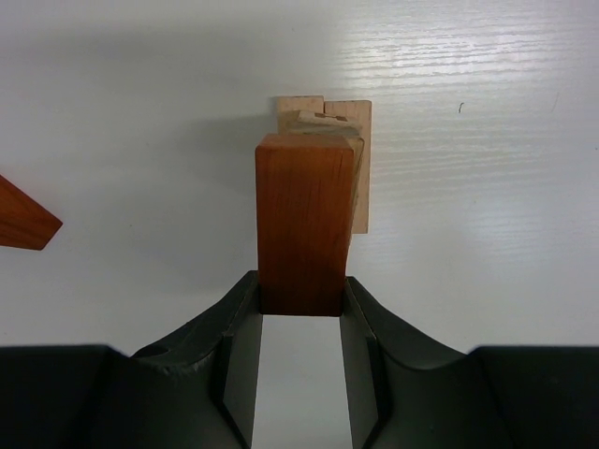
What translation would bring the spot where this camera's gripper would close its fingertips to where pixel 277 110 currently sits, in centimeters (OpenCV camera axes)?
(-1.3, -8.8, 5.6)

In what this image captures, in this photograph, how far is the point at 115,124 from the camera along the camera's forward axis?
0.211m

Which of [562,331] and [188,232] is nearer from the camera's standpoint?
[188,232]

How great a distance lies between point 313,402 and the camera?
292mm

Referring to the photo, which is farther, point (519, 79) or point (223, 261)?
point (223, 261)

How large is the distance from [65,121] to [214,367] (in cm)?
20.7

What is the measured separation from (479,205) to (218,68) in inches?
6.74

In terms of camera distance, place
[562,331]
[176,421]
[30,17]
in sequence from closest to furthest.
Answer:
[176,421]
[30,17]
[562,331]

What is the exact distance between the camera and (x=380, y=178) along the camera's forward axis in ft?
0.717

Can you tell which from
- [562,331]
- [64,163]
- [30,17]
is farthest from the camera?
[562,331]

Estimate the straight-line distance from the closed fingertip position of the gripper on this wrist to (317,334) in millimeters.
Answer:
129

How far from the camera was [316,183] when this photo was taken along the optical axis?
0.110 meters

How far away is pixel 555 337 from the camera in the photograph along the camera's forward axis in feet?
0.854

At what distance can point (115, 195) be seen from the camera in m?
0.228

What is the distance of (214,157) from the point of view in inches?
8.54

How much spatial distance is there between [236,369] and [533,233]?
21.6cm

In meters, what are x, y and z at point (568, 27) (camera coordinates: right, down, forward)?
(0.133, -0.102, 0.185)

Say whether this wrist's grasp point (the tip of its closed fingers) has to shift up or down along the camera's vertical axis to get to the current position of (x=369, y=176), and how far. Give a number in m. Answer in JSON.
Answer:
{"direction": "up", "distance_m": 0.051}

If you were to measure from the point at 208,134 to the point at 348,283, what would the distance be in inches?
5.21

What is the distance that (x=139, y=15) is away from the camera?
188mm

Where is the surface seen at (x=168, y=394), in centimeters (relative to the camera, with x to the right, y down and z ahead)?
(-1.8, 2.2, 4.8)

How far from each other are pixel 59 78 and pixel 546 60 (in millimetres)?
263

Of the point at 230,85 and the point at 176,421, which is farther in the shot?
the point at 230,85

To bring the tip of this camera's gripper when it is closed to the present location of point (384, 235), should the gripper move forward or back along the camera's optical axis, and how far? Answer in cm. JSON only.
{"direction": "forward", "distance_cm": 8.4}

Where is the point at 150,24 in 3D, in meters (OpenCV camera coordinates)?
(-0.081, -0.107, 0.190)

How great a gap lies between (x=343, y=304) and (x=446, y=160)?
131mm

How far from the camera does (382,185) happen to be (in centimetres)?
22.0
